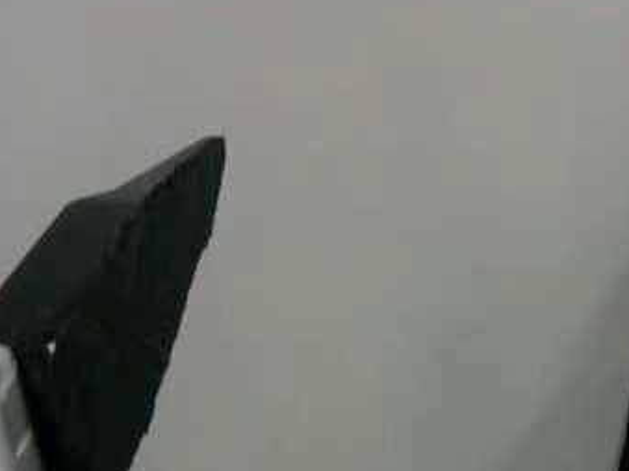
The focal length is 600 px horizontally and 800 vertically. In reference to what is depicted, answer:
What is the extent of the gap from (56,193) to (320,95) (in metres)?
0.22

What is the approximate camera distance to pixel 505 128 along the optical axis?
43.8 centimetres

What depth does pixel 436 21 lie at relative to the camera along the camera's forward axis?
0.43 m

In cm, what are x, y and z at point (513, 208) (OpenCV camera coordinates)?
(15.4, -1.5, 45.1)

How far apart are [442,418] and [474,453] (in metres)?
0.04

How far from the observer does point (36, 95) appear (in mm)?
490

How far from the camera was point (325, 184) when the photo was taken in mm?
470

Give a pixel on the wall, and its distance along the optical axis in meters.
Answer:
(455, 165), 0.451 meters

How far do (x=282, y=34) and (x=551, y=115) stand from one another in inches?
8.17

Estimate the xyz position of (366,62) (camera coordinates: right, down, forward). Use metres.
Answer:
(0.040, -0.097, 0.443)

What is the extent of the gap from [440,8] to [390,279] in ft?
0.54

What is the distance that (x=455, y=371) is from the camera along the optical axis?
0.49 m

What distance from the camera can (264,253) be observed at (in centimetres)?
49.1

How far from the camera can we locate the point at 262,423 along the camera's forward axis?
527 millimetres

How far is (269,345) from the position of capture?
509 millimetres
